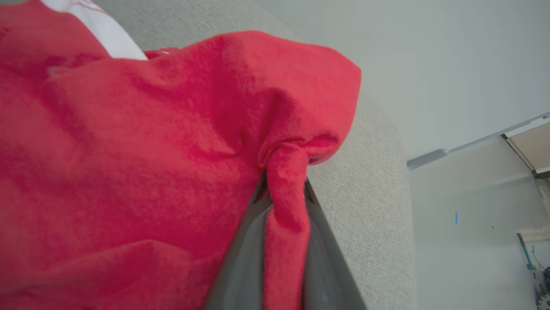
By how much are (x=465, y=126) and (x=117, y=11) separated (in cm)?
82.2

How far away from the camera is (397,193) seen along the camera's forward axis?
26.0 cm

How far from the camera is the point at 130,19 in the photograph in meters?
0.151

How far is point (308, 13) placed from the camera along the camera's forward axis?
501mm

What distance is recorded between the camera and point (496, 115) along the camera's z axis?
55.9 centimetres

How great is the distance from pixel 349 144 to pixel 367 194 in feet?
0.188

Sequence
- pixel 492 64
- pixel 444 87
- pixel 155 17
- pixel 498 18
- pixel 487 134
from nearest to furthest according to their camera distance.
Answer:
pixel 155 17
pixel 498 18
pixel 492 64
pixel 444 87
pixel 487 134

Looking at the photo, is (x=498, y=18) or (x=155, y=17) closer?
(x=155, y=17)

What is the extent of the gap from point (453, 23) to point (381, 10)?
154 mm

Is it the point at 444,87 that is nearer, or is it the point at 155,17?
the point at 155,17

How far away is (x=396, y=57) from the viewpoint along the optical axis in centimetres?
52.2

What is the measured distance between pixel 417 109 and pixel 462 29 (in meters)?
0.224

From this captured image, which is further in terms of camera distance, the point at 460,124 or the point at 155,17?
the point at 460,124

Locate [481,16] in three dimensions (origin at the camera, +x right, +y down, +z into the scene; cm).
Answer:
(42.4, -28.1, 41.1)

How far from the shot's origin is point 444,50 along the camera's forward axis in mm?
479

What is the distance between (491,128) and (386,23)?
45.1cm

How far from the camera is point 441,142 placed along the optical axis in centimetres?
68.0

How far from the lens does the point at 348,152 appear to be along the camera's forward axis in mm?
232

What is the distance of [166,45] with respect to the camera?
0.522ft

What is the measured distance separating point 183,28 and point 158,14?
0.021 m

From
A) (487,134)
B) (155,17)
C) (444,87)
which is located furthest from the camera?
(487,134)

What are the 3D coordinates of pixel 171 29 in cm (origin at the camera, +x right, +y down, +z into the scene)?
(-8.2, -9.9, 16.7)

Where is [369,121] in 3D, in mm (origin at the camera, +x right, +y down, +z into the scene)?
(133, -45, 297)
